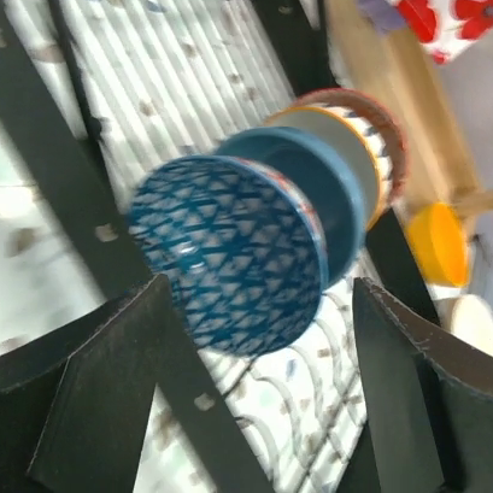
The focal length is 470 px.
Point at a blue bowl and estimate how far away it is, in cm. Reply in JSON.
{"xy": [215, 224], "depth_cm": 26.5}
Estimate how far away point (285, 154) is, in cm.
29.1
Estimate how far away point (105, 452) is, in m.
0.094
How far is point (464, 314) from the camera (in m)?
0.503
